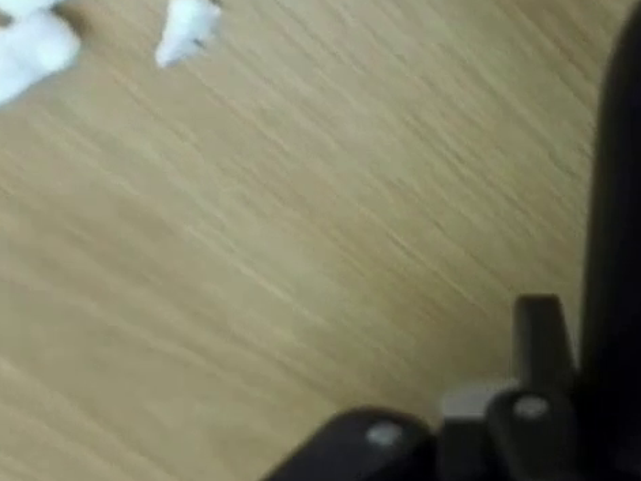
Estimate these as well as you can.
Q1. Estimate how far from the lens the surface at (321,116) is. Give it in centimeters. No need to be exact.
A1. 24 cm

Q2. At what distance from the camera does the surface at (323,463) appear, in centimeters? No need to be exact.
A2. 11 cm

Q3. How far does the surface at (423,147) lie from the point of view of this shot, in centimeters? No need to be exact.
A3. 24 cm

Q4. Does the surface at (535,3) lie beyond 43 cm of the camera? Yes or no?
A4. no

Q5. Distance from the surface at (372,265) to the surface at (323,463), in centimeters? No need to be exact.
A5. 16 cm

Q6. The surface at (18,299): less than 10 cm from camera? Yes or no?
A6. no

